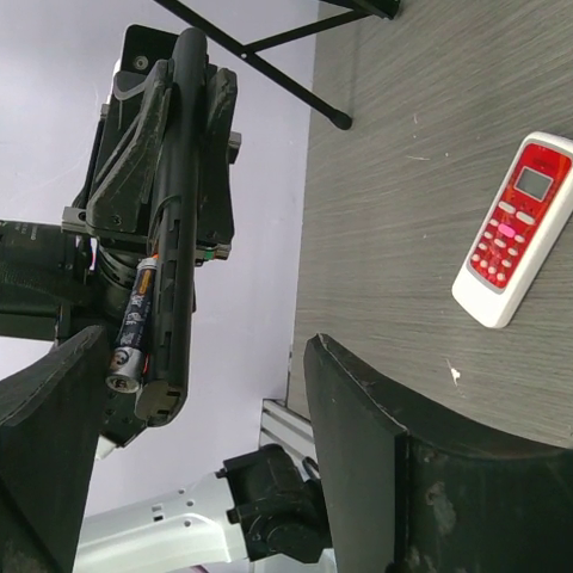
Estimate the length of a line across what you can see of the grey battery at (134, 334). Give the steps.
Actual size: about 4.2 cm
Edges: (120, 392), (154, 258)
Size in pixels = sqrt((154 - 120)^2 + (392 - 258)^2) = 138 px
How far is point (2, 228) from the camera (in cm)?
31.1
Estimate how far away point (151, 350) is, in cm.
14.0
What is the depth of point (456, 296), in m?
0.40
